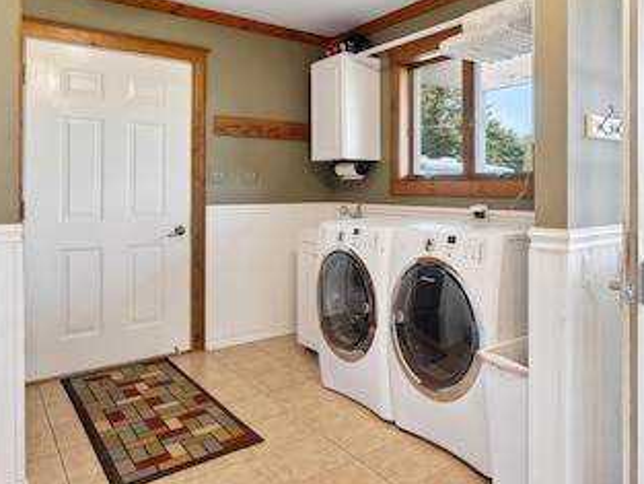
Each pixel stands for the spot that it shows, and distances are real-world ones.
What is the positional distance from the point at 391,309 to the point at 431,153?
1402mm

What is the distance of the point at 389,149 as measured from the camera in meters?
3.63

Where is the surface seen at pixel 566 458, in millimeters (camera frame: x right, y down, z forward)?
(755, 659, 1482)

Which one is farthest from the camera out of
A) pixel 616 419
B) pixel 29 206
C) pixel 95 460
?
pixel 29 206

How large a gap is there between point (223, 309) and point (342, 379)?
138cm

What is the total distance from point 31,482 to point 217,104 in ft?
8.03

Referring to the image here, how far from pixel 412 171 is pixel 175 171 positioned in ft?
5.35

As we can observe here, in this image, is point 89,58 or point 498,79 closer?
point 498,79

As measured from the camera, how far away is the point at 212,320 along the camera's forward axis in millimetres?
3963

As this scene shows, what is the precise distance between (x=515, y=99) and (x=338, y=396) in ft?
6.49

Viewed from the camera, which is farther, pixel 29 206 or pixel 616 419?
pixel 29 206

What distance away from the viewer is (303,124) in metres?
4.15

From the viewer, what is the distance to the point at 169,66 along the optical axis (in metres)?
3.70

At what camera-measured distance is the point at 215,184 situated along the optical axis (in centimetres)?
391

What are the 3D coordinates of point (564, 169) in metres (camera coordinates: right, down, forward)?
(0.75, -0.22, 1.43)

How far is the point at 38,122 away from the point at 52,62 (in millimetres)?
369

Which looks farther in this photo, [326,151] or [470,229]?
[326,151]

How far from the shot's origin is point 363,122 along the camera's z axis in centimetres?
365

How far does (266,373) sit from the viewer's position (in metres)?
3.38

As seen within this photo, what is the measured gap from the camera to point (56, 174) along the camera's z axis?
11.5ft

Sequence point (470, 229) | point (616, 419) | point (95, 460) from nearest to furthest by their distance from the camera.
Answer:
point (616, 419) → point (470, 229) → point (95, 460)

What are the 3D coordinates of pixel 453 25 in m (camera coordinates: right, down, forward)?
(0.73, -1.19, 2.61)

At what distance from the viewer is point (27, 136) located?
339cm
